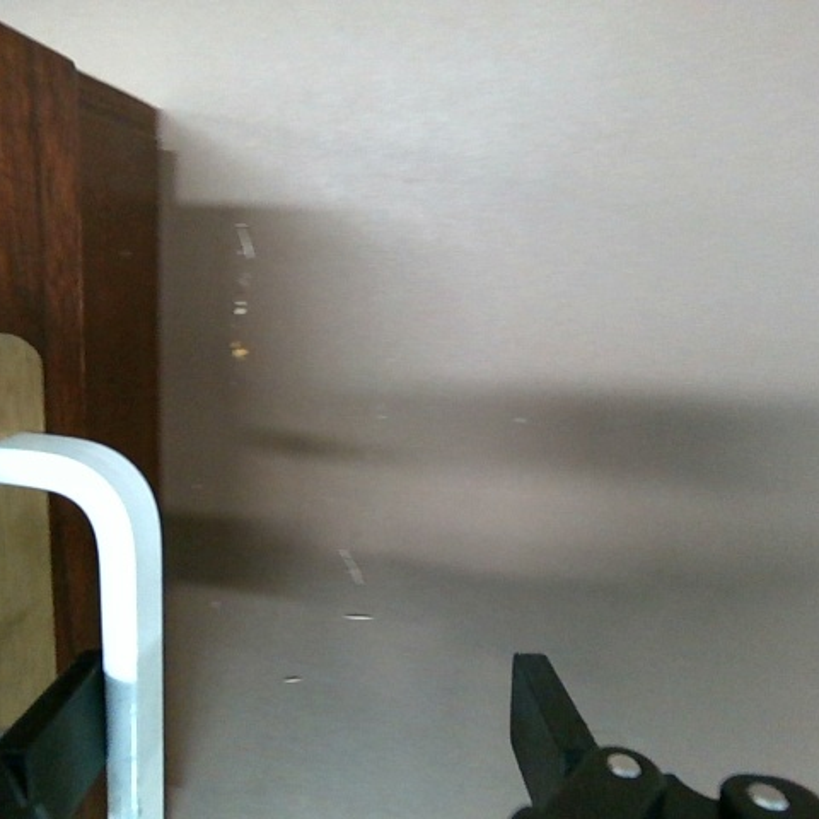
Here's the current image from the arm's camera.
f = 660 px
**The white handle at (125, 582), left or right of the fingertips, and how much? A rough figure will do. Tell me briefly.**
Best guess: 4 centimetres to the left.

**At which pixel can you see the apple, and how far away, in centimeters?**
I can't tell, because I don't see any apple.

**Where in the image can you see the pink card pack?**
This photo doesn't show any pink card pack.

